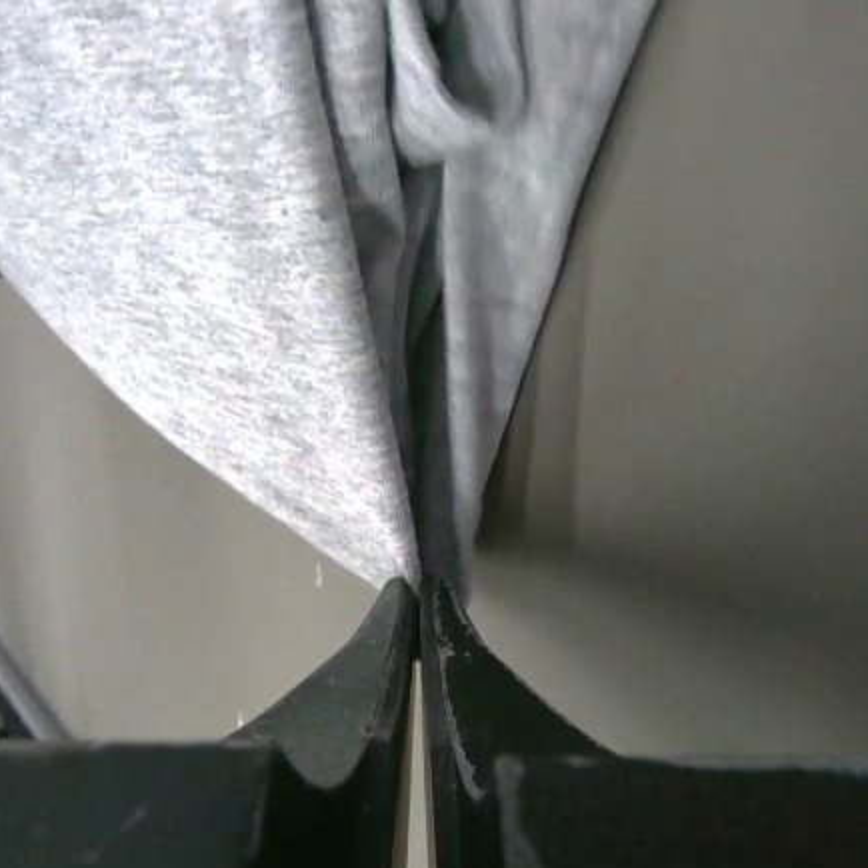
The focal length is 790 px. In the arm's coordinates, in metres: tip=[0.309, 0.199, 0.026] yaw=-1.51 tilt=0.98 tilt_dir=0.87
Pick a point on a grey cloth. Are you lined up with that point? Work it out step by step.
Grey cloth: at (247, 199)
Going straight down, the gripper lands at: (479, 572)
Offset right in the image ≈ -0.022 m
Offset up in the image ≈ 0.070 m
Image right, in the arm's axes = (cos(yaw), sin(yaw)) = (cos(-1.51), sin(-1.51)) = (0.061, -0.998)
Image up, in the arm's axes = (-sin(yaw), cos(yaw)) = (0.998, 0.061)
Move = offset right × image right + offset up × image up = -0.022 × (0.061, -0.998) + 0.070 × (0.998, 0.061) = (0.069, 0.026) m
Goal = tip + move = (0.309, 0.199) + (0.069, 0.026) = (0.378, 0.225) m
Length of the move = √(0.069² + 0.026²) = 0.074 m
Lined up (within 0.02 m)? 0.074 ≥ 0.02, so no
